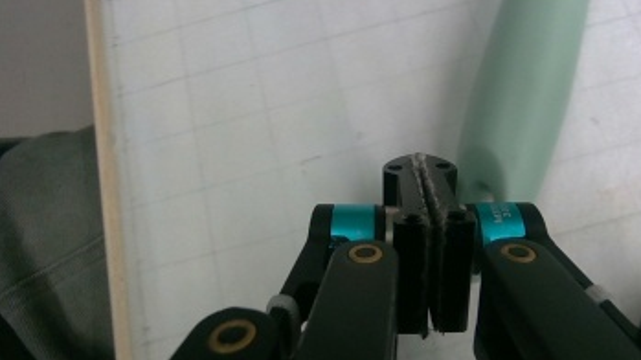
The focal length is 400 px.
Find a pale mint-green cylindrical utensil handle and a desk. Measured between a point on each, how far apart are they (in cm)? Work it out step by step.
Pale mint-green cylindrical utensil handle: at (526, 74), depth ≈ 12.2 cm
Desk: at (103, 138), depth ≈ 12.9 cm
Offset in the image plane ≈ 13.6 cm
Depth offset = 12.9 - 12.2 = 0.7 cm
Total distance = sqrt(offset in the image plane^2 + depth offset^2) = sqrt(13.6^2 + 0.7^2) = 13.6 cm
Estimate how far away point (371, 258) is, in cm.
6.9
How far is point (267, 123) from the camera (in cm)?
12.6
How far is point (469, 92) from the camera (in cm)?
12.3
